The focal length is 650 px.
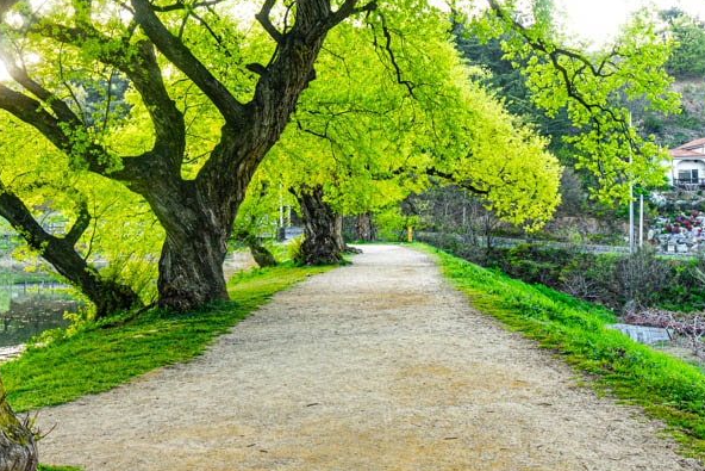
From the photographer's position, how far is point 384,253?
26437 mm

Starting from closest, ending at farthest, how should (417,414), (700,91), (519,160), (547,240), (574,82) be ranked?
(417,414) → (574,82) → (519,160) → (547,240) → (700,91)

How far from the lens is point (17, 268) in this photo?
133 feet

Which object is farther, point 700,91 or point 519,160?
point 700,91

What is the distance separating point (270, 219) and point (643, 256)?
1360 cm

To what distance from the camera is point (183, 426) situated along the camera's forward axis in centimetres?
549

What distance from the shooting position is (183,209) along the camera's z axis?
423 inches

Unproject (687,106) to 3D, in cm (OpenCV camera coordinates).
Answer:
(3419, -1315, 6534)

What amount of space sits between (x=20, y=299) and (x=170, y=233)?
23.0m

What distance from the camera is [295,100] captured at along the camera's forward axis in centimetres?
1079

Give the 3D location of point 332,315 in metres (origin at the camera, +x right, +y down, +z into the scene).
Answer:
(-0.33, 1.33, 10.99)

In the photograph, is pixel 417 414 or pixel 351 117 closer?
pixel 417 414

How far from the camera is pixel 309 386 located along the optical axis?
6608 millimetres

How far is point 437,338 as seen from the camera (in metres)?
8.72

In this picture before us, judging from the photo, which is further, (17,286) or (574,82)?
(17,286)

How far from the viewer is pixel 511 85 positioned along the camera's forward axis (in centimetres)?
4346

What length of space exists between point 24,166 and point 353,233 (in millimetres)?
26799

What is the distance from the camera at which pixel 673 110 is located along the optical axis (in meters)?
9.10

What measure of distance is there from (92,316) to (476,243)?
17.8 metres

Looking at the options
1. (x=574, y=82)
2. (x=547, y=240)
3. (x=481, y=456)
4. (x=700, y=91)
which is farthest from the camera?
(x=700, y=91)

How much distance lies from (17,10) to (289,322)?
5.98 meters

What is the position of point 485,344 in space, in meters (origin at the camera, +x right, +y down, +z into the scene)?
(1.67, 1.35, 8.24)

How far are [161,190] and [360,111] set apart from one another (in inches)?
169
